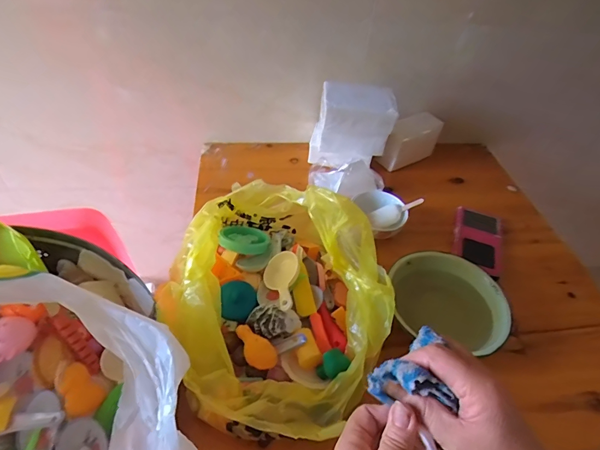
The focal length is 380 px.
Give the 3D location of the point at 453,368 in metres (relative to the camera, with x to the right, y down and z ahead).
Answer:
(0.118, 0.110, 0.290)

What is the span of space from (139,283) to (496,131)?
83.7 cm

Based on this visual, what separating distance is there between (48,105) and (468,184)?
2.945 ft

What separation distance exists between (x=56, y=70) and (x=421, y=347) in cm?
80.3

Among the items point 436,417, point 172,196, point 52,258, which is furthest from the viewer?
point 172,196

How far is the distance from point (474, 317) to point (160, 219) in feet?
2.664

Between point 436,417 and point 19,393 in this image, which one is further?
point 19,393

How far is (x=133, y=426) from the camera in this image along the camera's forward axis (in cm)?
33.2

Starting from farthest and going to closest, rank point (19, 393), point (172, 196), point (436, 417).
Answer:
point (172, 196)
point (19, 393)
point (436, 417)

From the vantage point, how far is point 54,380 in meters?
0.364

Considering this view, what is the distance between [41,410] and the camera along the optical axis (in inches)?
13.77

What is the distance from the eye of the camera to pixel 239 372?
0.443 meters

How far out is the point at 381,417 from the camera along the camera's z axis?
1.046 ft

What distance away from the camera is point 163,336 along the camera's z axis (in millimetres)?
343

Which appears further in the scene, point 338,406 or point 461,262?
point 461,262

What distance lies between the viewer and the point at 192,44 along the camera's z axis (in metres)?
0.727

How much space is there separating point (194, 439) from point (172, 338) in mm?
154

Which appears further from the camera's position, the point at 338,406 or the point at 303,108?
the point at 303,108

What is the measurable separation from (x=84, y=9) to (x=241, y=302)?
0.599 metres

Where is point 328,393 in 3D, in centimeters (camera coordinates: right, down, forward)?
(3.0, 18.0, 40.2)

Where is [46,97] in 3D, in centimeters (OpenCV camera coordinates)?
(-50.6, -25.5, 75.1)

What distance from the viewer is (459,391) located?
0.284 meters

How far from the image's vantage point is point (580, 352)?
1.800ft
